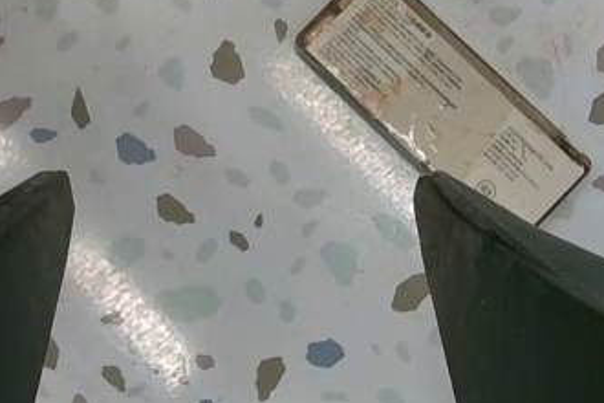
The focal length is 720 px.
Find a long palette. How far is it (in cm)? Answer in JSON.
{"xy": [443, 94], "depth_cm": 30.8}
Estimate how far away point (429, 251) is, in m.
0.14
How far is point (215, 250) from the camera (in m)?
0.32
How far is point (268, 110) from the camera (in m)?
0.32
